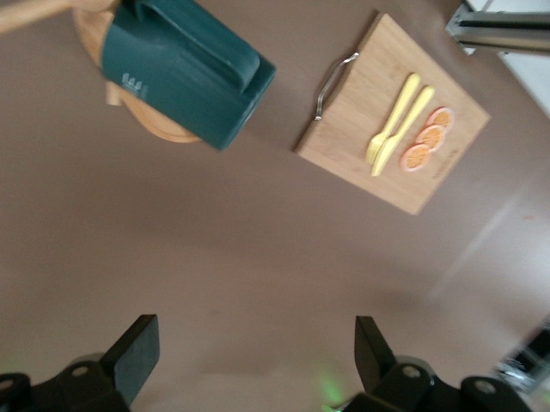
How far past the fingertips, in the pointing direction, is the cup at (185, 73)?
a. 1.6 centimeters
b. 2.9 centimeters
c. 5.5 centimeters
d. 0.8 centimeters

c. 5.5 centimeters

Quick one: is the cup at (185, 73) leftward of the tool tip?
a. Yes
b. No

a. Yes

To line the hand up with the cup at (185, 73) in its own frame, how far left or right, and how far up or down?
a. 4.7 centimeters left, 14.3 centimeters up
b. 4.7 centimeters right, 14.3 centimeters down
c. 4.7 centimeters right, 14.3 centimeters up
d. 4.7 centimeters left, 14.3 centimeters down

a. 4.7 centimeters left, 14.3 centimeters up

